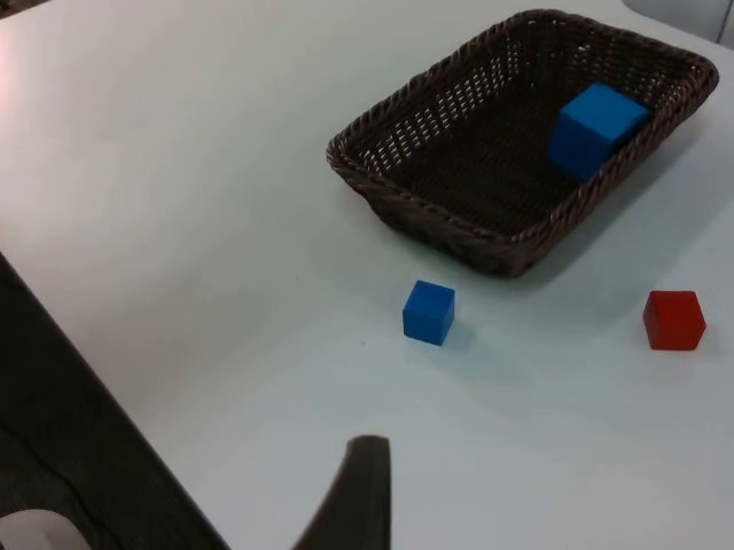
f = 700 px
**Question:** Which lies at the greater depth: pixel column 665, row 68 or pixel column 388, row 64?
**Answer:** pixel column 388, row 64

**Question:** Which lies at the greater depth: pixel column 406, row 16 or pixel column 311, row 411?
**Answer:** pixel column 406, row 16

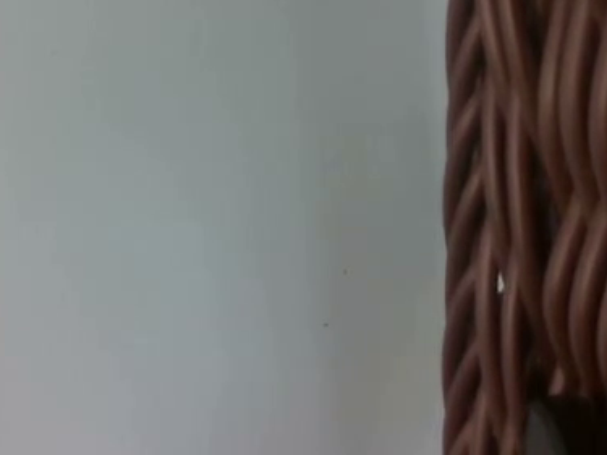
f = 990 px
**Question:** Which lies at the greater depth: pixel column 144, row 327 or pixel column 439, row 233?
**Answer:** pixel column 439, row 233

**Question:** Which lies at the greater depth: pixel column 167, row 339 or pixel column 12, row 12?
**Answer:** pixel column 167, row 339

